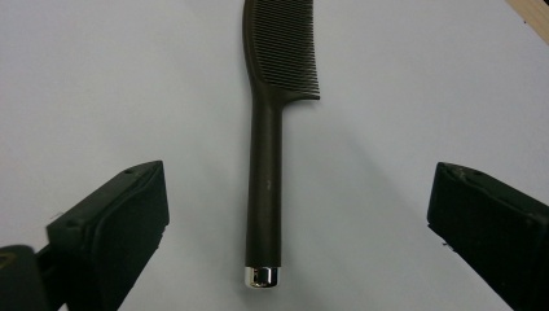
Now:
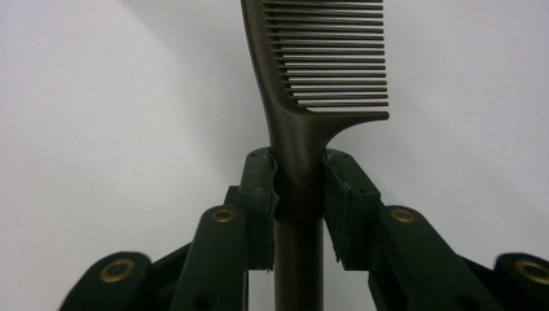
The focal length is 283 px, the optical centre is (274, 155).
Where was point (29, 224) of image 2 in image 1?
[23, 116]
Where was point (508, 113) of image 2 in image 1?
[442, 90]
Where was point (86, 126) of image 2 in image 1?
[91, 41]
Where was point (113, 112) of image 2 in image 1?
[119, 34]
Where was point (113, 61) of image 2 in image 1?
out of view
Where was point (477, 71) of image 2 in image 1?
[423, 57]
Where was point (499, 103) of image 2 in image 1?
[437, 82]
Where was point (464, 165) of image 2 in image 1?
[408, 123]
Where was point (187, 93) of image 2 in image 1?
[189, 31]
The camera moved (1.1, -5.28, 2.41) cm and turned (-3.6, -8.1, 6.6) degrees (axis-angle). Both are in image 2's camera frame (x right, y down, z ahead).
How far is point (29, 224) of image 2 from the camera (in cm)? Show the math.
Same point in image 1: (23, 116)
Lens distortion: small
With the camera's turn undone = (23, 116) rotated by (3.6, 8.1, -6.6) degrees = (82, 127)
Disparity in y = 127 - 224 = -97 px
Pixels from centre = 127 - 155 = -28 px
Depth = (focal length * move down - pixels from centre * move ahead) / disparity = (283 * (-5.28) - (-28) * 2.41) / (-97) = (-1494.24 - (-67.48)) / (-97) = -1426.76 / (-97) = 14.7 cm
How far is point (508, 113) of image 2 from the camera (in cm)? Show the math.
Same point in image 1: (442, 90)
Lens distortion: small
With the camera's turn undone = (442, 90) rotated by (3.6, 8.1, -6.6) degrees = (494, 39)
Disparity in y = 39 - 113 = -74 px
Pixels from centre = 39 - 155 = -116 px
Depth = (focal length * move down - pixels from centre * move ahead) / disparity = (283 * (-5.28) - (-116) * 2.41) / (-74) = (-1494.24 - (-279.56)) / (-74) = -1214.68 / (-74) = 16.4 cm
